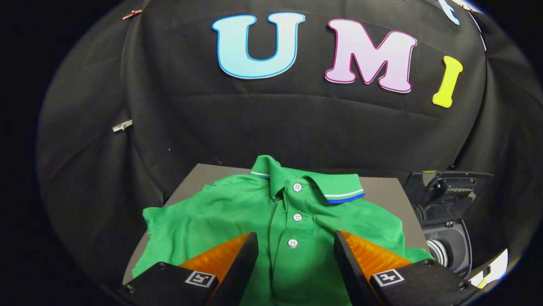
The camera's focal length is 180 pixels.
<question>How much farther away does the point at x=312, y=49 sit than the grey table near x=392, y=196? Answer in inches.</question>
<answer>11.0</answer>
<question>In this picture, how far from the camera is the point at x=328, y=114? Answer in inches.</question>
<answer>25.7</answer>
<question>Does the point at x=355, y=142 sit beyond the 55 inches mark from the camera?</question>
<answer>No</answer>
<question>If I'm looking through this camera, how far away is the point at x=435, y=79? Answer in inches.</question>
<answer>18.2</answer>
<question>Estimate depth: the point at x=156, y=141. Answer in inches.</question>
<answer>30.6</answer>
